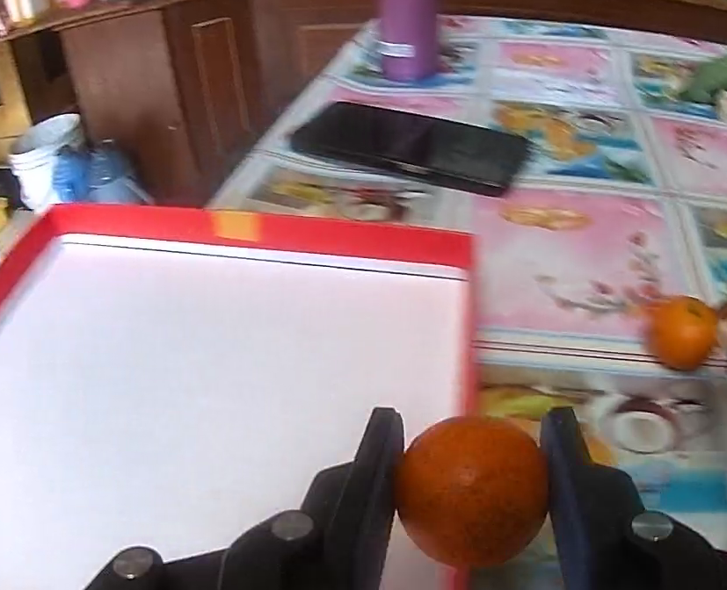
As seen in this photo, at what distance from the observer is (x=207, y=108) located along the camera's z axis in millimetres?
1471

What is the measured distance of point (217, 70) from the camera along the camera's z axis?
1.409 metres

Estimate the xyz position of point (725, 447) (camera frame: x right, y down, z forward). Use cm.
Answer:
(15.0, 6.7, 18.5)

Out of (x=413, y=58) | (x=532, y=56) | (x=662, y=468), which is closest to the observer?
(x=662, y=468)

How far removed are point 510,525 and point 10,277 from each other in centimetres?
29.9

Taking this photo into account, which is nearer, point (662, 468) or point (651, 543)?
point (651, 543)

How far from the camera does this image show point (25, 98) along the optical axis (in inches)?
64.65

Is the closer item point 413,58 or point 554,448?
point 554,448

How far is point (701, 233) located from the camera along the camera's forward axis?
0.952ft

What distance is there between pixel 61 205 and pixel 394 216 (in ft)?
0.696

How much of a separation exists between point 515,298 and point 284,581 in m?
0.220

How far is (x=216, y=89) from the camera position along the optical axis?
1442 millimetres

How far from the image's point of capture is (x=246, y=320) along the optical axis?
259mm

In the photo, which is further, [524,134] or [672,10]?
[672,10]

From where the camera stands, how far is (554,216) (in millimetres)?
315

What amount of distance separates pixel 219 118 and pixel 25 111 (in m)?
0.894

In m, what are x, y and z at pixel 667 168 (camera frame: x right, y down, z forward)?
(0.224, -0.096, 0.350)

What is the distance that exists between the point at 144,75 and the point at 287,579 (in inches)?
62.51

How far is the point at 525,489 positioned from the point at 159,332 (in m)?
0.208

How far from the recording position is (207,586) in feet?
0.245

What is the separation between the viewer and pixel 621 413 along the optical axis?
0.682 ft

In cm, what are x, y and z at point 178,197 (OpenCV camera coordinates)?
(-59.9, -30.1, 164.5)

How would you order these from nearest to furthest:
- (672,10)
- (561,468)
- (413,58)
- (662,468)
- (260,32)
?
(561,468) → (662,468) → (413,58) → (672,10) → (260,32)
